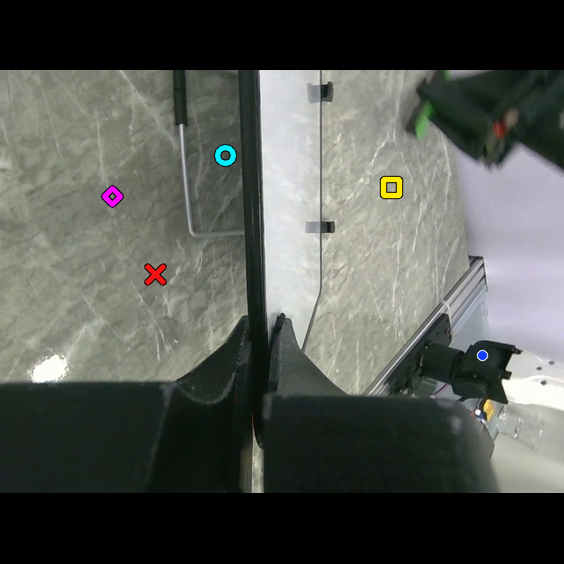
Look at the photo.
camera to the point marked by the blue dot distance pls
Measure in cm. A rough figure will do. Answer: 53cm
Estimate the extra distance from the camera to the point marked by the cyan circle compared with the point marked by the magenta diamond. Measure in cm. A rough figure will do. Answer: 6cm
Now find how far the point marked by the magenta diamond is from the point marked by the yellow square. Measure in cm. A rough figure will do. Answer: 39cm
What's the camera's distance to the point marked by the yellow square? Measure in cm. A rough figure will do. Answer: 51cm
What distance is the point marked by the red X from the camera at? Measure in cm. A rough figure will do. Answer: 30cm
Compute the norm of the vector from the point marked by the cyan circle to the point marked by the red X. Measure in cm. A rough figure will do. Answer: 13cm
